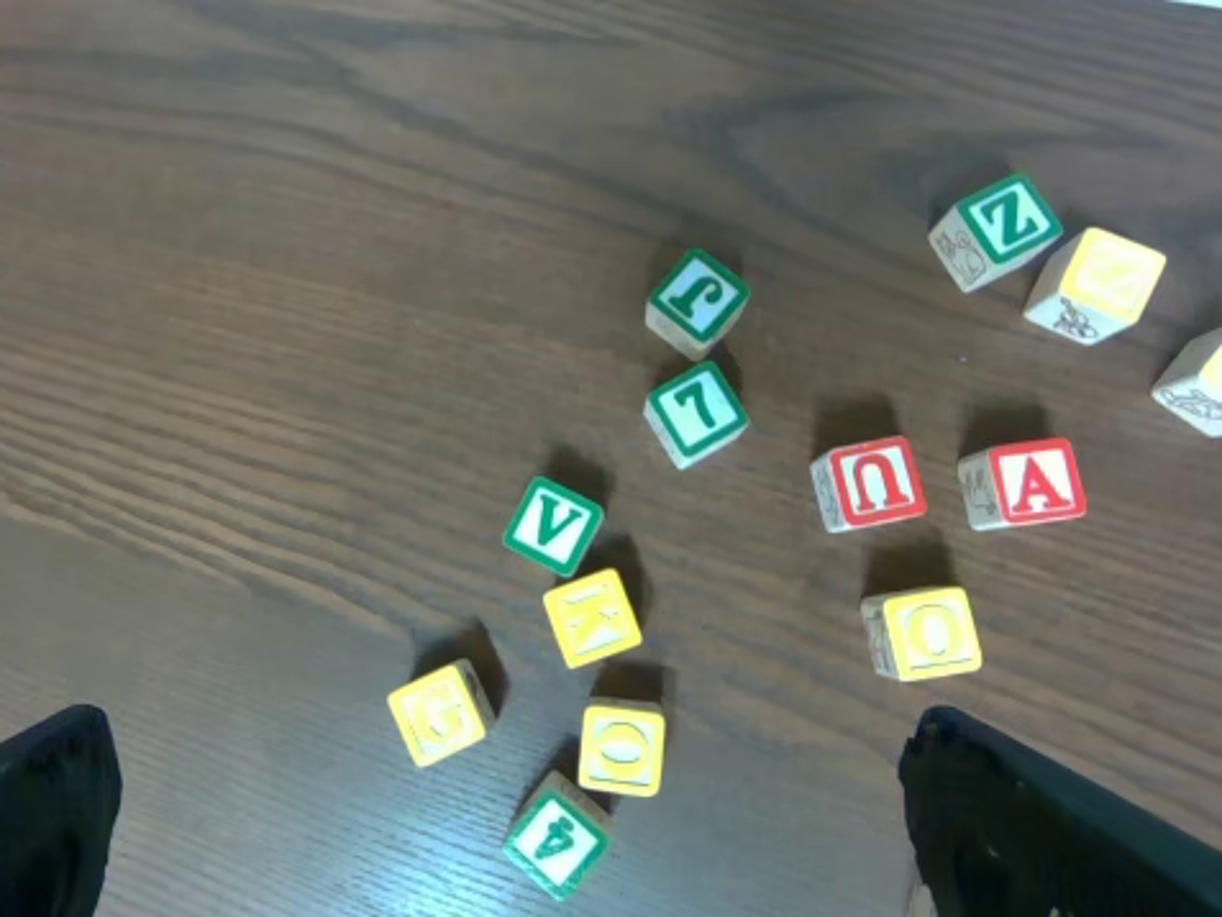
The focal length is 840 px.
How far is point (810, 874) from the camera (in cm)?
32.0
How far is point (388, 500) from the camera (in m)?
0.364
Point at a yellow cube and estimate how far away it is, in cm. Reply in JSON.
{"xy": [590, 610], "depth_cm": 31.6}
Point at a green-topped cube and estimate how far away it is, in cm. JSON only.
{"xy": [692, 408], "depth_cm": 32.3}
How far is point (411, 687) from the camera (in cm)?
32.0
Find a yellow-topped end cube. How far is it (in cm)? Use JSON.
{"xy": [436, 705], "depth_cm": 31.8}
